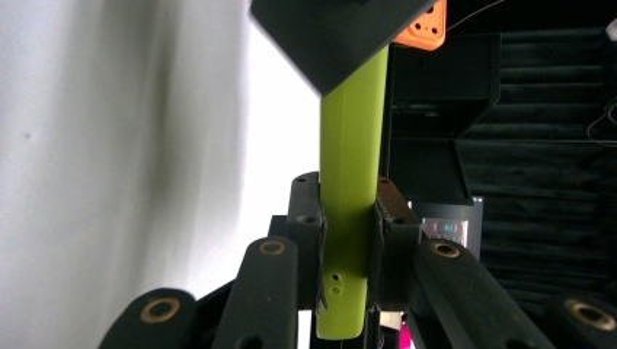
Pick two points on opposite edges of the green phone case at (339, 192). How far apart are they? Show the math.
Actual size ≈ 1.4 cm
Edge pixels: (320, 191), (374, 195)
Size in the image = √((374 − 320)² + (195 − 191)²) = 54 px
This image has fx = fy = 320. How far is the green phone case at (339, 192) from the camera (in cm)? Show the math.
Distance = focal length × actual size ÷ size in the image = 320 × 1.4 ÷ 54 = 8.3 cm
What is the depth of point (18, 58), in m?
0.076
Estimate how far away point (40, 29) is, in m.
0.081
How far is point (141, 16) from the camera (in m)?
0.113
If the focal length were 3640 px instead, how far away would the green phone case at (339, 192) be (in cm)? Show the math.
Distance = focal length × actual size ÷ size in the image = 3640 × 1.4 ÷ 54 = 94.4 cm
